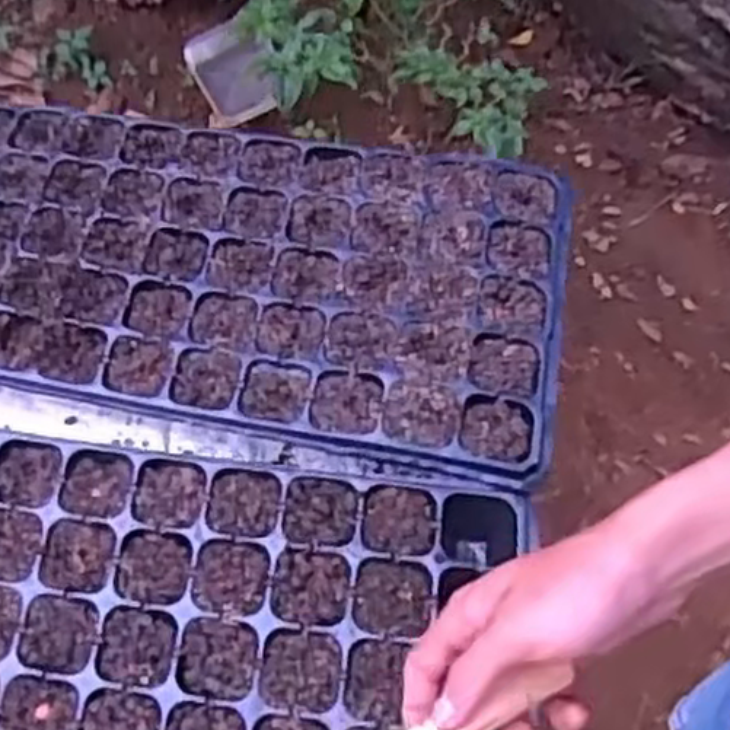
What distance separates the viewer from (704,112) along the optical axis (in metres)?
2.099

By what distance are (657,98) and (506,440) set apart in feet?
5.245

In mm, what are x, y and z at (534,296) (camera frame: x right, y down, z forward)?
(124, -53, 815)

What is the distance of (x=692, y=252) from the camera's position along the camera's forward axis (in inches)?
80.42

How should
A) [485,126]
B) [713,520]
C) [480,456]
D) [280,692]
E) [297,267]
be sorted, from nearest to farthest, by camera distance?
[713,520] → [280,692] → [480,456] → [297,267] → [485,126]

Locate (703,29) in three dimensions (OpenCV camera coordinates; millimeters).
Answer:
(618, -626, 2014)

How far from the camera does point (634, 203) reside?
208.0 cm

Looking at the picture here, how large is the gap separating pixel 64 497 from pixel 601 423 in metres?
1.216

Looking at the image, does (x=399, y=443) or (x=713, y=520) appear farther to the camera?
(x=399, y=443)

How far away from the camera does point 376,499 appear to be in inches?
28.52

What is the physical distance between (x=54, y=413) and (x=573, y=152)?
1.552 meters

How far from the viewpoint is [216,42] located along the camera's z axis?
6.079ft

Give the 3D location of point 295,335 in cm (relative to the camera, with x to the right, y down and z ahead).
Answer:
(-5.4, -2.3, 78.7)

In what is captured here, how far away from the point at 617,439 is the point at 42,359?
3.912ft

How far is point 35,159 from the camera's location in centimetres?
85.8

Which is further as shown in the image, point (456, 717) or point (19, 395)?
point (19, 395)

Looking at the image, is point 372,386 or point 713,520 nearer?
point 713,520

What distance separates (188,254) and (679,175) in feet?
5.009

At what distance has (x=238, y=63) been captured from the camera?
74.37 inches

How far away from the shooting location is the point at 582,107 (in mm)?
2164

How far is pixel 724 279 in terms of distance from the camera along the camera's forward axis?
2.012 meters

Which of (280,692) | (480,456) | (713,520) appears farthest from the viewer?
(480,456)

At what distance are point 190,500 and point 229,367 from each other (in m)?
0.105
